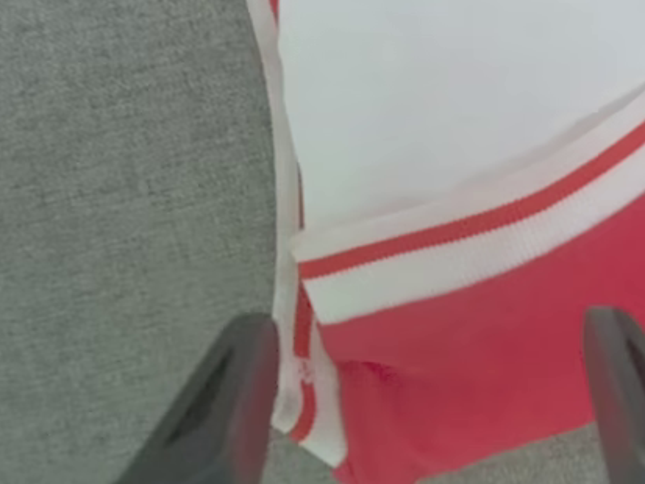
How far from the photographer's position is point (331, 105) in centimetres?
15.6

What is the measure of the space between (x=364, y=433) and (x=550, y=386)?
40 millimetres

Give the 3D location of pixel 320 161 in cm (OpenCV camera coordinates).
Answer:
(0.0, -1.6, 15.7)

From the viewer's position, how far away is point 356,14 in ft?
0.504

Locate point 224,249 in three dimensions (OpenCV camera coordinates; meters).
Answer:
(-0.019, 0.001, 0.161)

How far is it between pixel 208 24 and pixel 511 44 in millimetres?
61

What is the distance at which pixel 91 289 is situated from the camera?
16.4cm

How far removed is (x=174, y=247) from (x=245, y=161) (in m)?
0.022

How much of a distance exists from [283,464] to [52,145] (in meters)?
0.080

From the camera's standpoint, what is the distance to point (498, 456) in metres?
0.161

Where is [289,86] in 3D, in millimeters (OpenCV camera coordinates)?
(-6, -31, 156)

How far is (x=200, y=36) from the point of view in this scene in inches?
6.23

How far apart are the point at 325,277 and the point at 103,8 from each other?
7.0 centimetres

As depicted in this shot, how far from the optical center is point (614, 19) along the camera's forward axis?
149 mm

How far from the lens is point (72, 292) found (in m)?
0.164

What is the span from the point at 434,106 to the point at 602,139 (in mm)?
35

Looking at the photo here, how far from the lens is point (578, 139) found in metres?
0.151

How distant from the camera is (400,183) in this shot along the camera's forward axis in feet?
0.511
